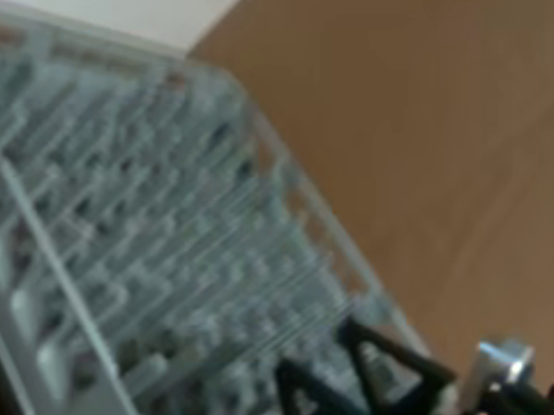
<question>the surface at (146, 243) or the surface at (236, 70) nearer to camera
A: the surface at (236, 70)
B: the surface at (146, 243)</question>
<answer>B</answer>
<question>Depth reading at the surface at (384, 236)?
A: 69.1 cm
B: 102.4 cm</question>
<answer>B</answer>
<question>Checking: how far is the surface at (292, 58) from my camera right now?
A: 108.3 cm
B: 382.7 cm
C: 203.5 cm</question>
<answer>A</answer>
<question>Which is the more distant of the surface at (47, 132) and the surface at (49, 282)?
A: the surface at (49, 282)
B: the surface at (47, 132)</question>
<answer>B</answer>
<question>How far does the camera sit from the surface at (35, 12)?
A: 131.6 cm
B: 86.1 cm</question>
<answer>B</answer>
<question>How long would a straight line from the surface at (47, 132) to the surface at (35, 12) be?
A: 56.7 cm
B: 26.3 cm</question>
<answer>B</answer>
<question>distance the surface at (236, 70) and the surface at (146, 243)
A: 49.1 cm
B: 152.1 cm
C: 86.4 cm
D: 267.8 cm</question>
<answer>A</answer>
